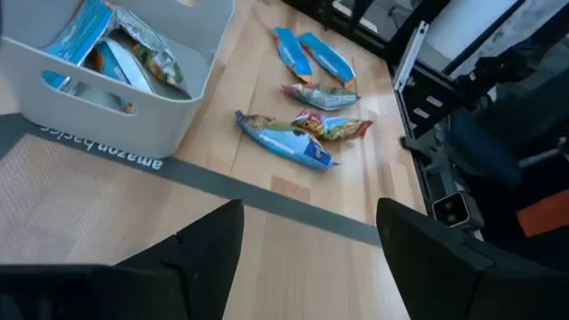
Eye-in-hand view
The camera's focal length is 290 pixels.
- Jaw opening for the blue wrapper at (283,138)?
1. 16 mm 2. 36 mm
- 2. 36 mm
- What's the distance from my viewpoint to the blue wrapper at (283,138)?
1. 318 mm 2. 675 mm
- 1. 318 mm
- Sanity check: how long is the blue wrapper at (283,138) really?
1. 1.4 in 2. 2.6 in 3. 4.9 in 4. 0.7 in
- 3. 4.9 in
